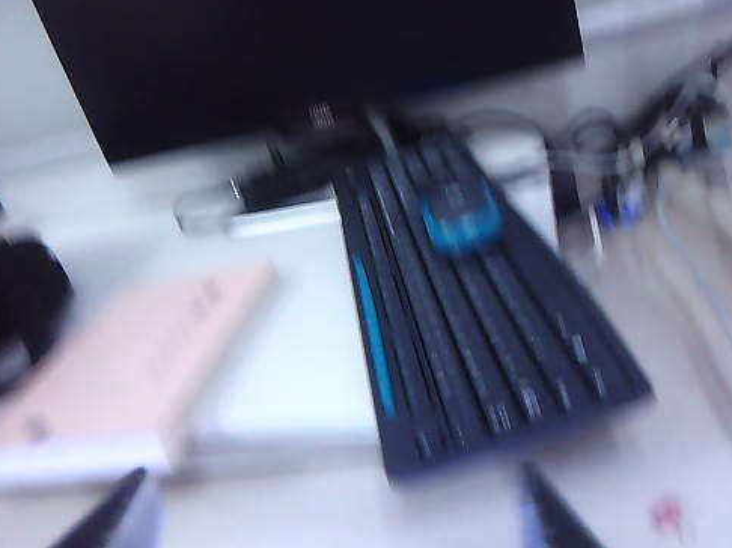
**Left or right of the claw is the keyboard at (494,354)? Reply in plain English.**
My answer: right.

**How far away from the viewer does the keyboard at (494,354) sit? Roughly is fine. Reply in plain English.**
Around 16 inches.

